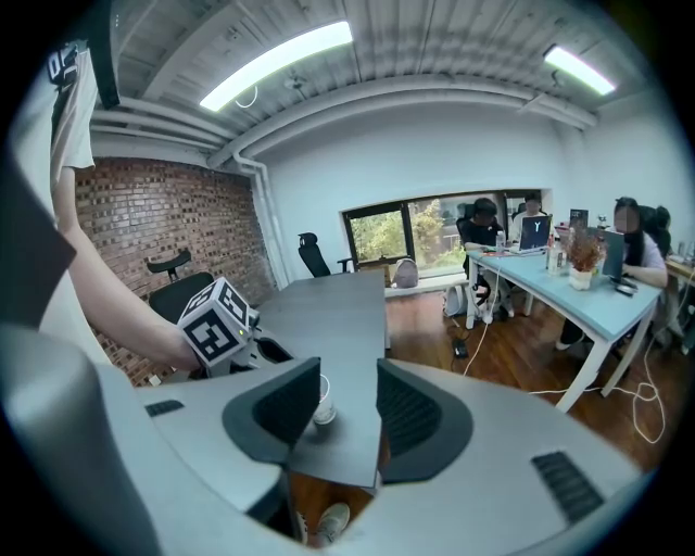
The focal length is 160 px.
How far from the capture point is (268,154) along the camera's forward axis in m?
2.047

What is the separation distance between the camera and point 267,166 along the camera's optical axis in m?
2.116

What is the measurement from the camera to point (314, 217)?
2.291 metres

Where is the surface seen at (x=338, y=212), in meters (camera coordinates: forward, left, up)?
(2.222, 0.129, 0.924)

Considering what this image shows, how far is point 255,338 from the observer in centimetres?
23.4

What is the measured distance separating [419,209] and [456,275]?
44.84 inches

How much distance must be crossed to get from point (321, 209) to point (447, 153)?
194.2 cm

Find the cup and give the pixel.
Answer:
(323, 405)

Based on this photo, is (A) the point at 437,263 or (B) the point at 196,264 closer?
(B) the point at 196,264

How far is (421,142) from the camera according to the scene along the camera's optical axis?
172.1cm

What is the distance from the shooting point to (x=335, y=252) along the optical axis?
243.8 cm

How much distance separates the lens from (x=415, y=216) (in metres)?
2.157

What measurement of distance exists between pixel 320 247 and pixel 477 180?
8.203 ft

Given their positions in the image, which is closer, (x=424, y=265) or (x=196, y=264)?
(x=196, y=264)

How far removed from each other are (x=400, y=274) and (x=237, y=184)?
2.782 metres

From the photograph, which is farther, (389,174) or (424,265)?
(424,265)

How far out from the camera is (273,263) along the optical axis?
2.580m

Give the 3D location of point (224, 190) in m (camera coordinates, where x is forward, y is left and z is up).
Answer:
(1.776, 1.683, 1.192)
